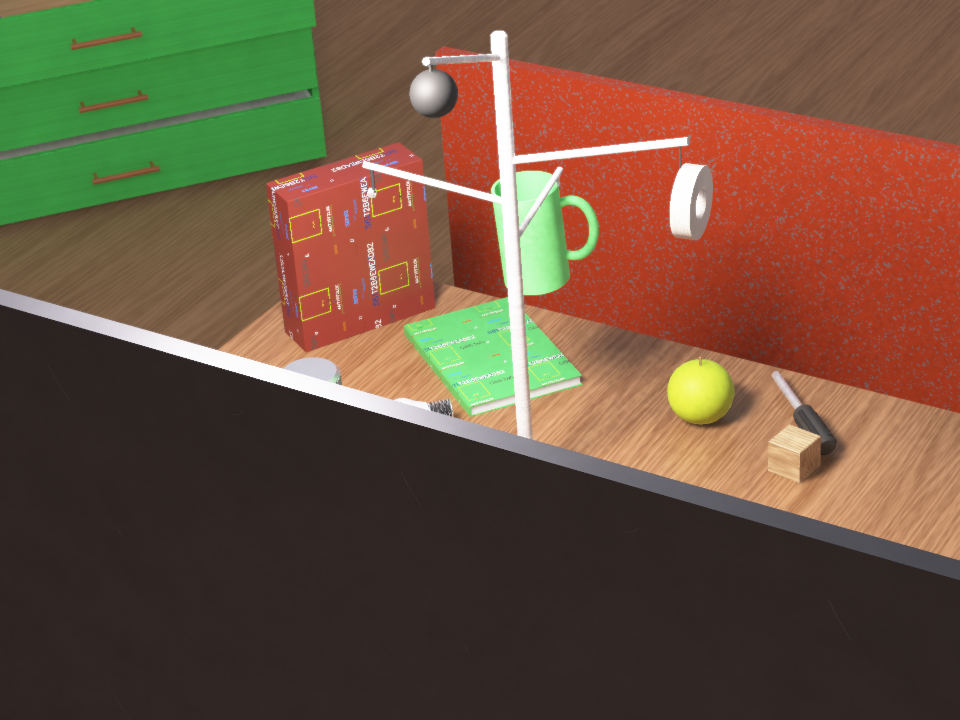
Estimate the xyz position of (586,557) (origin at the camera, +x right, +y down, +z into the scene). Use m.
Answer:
(0.078, 0.144, 1.641)

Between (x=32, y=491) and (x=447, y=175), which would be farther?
(x=447, y=175)

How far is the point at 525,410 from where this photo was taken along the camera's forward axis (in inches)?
91.17

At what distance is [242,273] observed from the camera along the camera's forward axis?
4123 mm

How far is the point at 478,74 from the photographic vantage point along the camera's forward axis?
2924mm

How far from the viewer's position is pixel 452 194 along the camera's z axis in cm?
304.9

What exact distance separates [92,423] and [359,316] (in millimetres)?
806

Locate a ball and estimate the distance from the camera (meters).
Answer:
(433, 93), 1.959 meters

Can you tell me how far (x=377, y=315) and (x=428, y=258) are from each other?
0.090 metres

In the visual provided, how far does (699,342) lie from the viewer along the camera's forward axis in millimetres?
2946

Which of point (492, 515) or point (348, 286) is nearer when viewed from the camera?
point (492, 515)

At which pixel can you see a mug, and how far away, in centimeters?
(543, 233), 231.7 centimeters

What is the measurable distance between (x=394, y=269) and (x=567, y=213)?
38.8 cm

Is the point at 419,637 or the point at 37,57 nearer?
the point at 419,637

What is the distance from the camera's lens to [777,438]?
2.352 meters

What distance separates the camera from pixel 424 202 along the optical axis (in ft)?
8.617

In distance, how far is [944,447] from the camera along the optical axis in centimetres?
238.7

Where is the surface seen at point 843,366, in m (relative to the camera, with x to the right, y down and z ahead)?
(0.458, 0.008, 2.842)

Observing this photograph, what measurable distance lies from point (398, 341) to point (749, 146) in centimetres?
50.0
